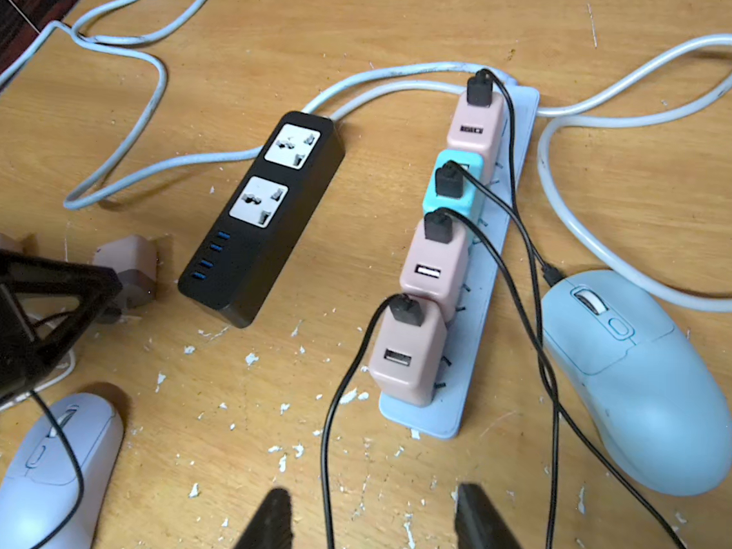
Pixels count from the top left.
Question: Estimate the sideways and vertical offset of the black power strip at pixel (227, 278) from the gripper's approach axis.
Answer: 95 millimeters left, then 49 millimeters down

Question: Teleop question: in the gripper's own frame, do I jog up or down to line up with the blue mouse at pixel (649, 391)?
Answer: Down

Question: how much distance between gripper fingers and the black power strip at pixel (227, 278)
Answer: Approx. 218 millimeters

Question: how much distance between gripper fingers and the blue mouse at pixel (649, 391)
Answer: Approx. 166 millimeters

